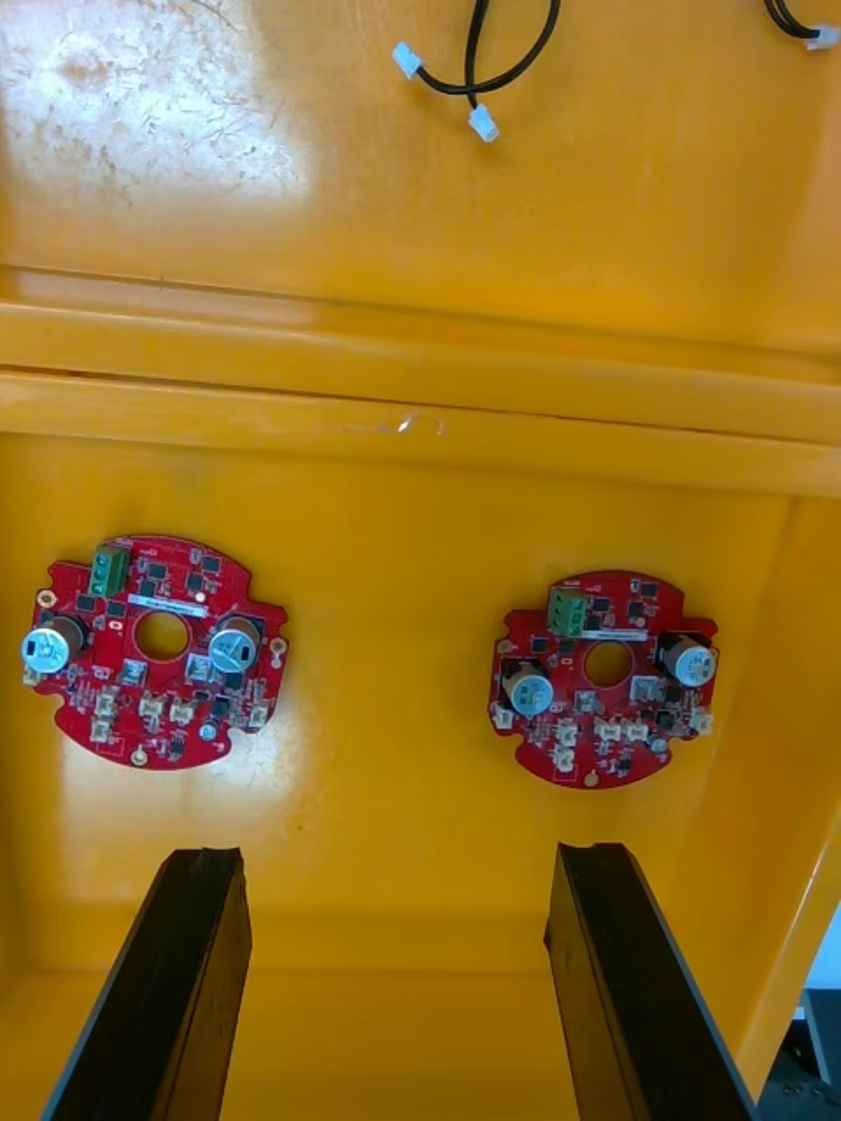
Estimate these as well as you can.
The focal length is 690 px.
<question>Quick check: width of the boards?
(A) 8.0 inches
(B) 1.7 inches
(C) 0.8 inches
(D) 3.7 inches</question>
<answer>(D)</answer>
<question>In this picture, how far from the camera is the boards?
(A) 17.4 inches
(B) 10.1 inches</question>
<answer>(B)</answer>
